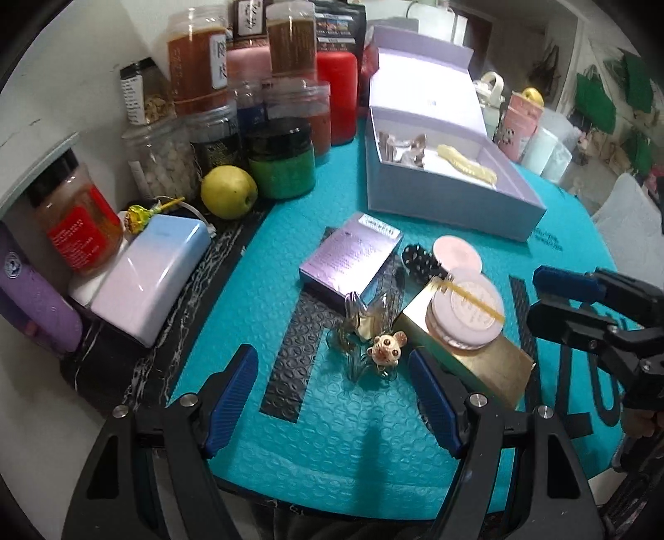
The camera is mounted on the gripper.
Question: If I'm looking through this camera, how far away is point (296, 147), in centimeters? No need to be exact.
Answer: 22

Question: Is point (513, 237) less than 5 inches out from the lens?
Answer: no

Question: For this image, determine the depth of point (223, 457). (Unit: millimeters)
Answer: 119

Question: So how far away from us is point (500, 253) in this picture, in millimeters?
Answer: 241

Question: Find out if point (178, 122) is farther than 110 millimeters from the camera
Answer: yes

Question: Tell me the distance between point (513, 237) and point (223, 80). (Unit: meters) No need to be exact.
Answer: 0.38

